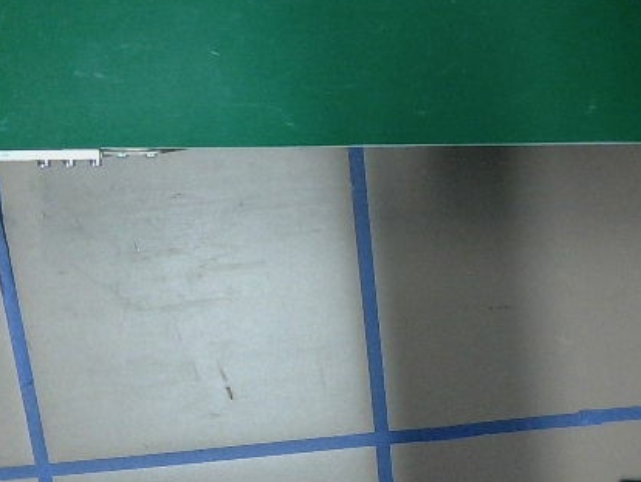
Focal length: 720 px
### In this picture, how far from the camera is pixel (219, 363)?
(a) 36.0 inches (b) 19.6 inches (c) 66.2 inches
b

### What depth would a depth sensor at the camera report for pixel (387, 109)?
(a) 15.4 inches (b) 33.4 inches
a

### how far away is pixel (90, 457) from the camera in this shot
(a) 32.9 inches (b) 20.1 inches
b

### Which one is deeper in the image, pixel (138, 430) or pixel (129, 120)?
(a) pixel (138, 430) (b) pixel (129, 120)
a

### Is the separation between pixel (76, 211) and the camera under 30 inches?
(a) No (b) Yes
b

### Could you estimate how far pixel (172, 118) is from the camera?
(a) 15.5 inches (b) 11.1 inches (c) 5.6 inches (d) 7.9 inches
a

